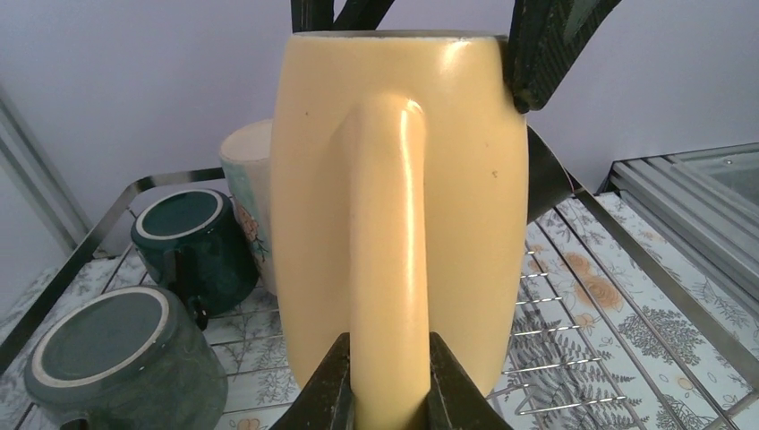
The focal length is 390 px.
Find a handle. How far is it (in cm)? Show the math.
Position in the image: (386, 136)
Edges: (351, 262), (425, 260)
Span in the image = sqrt((425 - 351)^2 + (262 - 260)^2) = 74 px
True span ≈ 1.3 cm
Depth = focal length * true span / span in the image = 390 * 1.3 / 74 = 6.9 cm
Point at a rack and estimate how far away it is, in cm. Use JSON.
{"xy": [554, 405], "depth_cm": 28.5}
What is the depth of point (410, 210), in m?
0.069
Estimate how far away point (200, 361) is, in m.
0.247
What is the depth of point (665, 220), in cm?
44.9
